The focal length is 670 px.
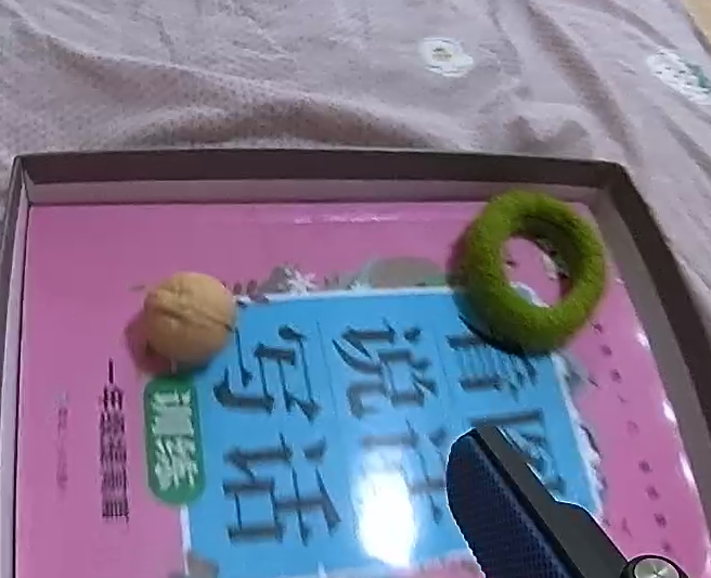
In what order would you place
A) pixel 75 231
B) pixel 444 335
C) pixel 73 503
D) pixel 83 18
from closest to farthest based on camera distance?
pixel 73 503
pixel 75 231
pixel 444 335
pixel 83 18

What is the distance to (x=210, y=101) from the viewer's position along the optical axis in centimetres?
30.7

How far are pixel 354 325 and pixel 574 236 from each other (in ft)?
0.403

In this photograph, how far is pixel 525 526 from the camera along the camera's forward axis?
0.094 metres

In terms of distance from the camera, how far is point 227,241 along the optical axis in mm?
281

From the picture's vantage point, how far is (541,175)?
33.3cm

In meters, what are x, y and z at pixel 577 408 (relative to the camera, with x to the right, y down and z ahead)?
(0.102, 0.053, 0.288)

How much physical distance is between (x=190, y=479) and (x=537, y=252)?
0.655 ft

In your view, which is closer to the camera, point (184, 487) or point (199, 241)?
point (184, 487)

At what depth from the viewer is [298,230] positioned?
0.964 ft

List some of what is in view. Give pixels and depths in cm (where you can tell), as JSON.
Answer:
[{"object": "soft strawberry-print blanket", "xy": [81, 20], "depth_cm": 32.3}, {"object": "pink book", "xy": [297, 475], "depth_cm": 23.7}, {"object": "walnut", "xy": [186, 318], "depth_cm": 22.9}, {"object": "shallow box", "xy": [2, 453], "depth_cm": 19.4}, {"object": "green ring", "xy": [530, 269]}]

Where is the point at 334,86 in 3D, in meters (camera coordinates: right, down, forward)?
(-0.009, -0.107, 0.346)

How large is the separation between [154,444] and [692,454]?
0.801 feet

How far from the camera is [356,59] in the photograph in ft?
1.192

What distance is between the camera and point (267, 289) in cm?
27.5

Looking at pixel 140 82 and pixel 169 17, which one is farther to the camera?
pixel 169 17

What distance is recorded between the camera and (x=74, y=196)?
0.262 m

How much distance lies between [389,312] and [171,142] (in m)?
0.127
